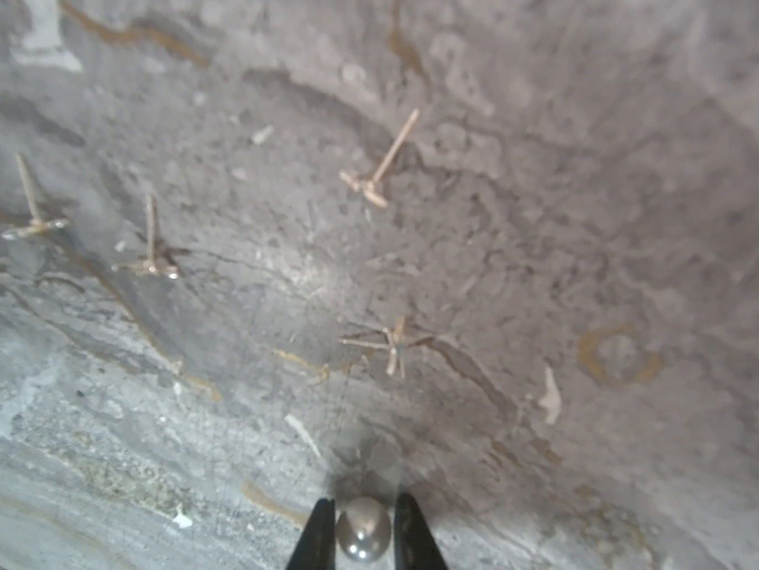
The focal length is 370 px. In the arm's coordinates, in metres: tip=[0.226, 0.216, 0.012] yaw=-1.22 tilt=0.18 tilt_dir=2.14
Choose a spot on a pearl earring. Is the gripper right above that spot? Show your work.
Pearl earring: pixel (364, 527)
Going straight down, the gripper lands at: (370, 520)
Error right in the image: about 0.000 m
Error up in the image: about 0.005 m
Image right, in the arm's axes = (cos(yaw), sin(yaw)) = (cos(-1.22), sin(-1.22)) = (0.344, -0.939)
Image up, in the arm's axes = (-sin(yaw), cos(yaw)) = (0.939, 0.344)
Move = error right * image right + error up * image up = 0.000 * (0.344, -0.939) + 0.005 * (0.939, 0.344) = (0.005, 0.002) m
Target = tip + move = (0.226, 0.216) + (0.005, 0.002) = (0.231, 0.218) m
Length of the move = sqrt(0.005^2 + 0.002^2) = 0.005 m
Lined up (within 0.02 m)? 0.005 < 0.02, so yes
